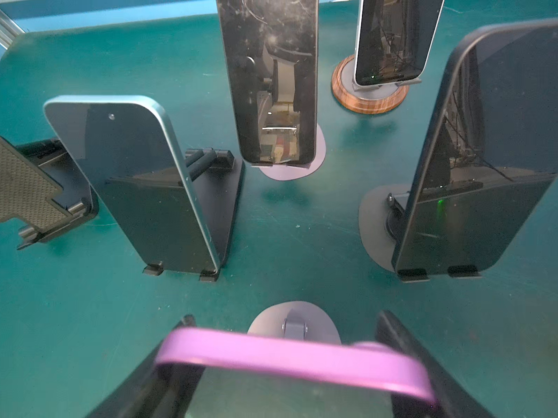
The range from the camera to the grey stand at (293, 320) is 207 mm.
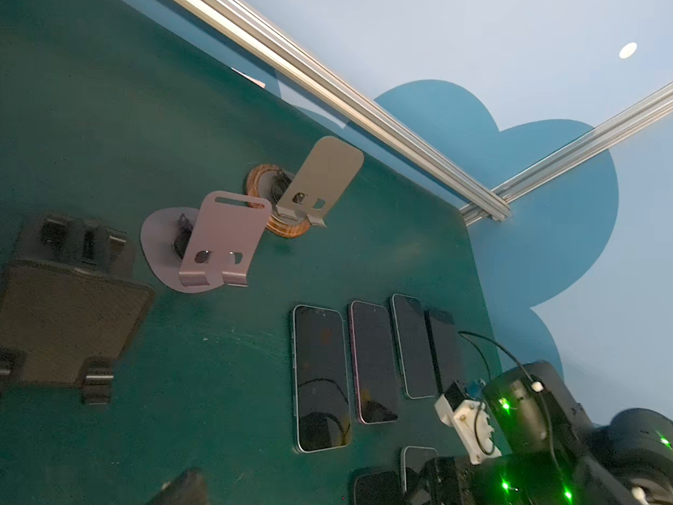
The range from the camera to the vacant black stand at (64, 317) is 229 mm.
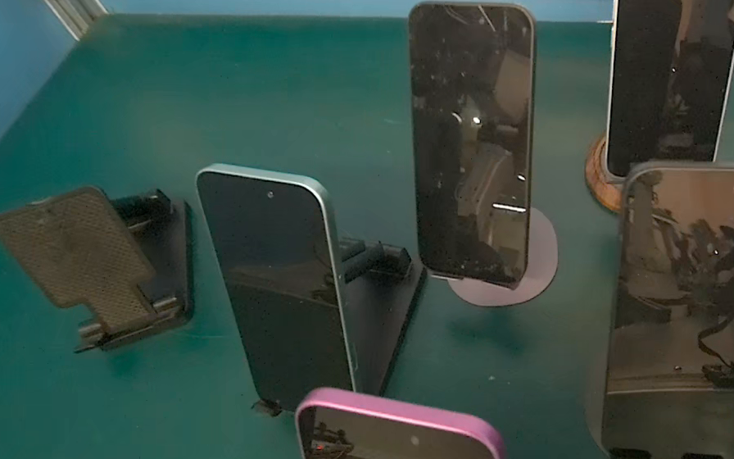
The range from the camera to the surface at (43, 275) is 415 mm.
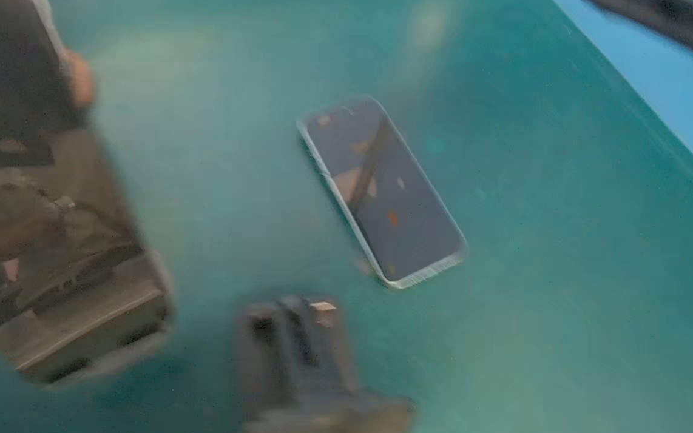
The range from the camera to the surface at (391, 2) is 421 mm.
